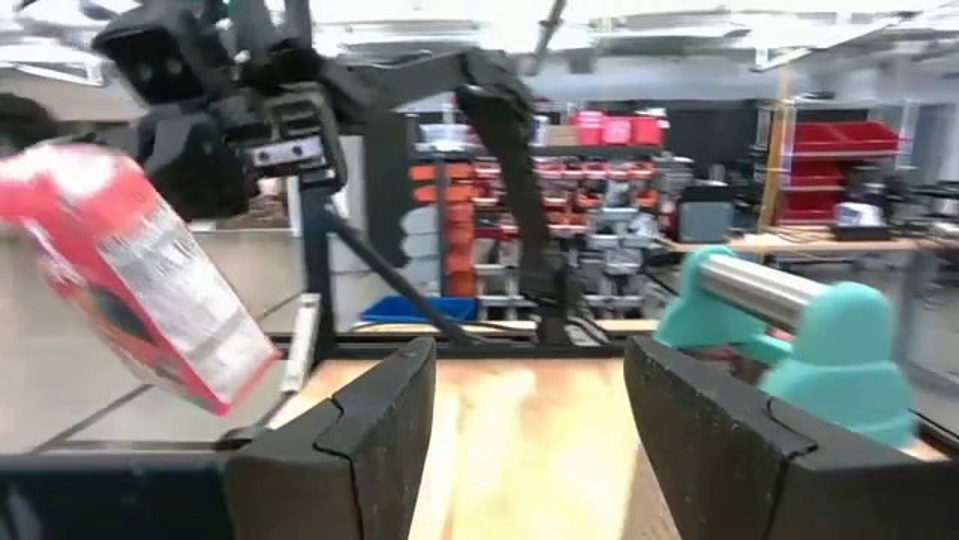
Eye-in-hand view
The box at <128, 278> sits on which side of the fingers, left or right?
left
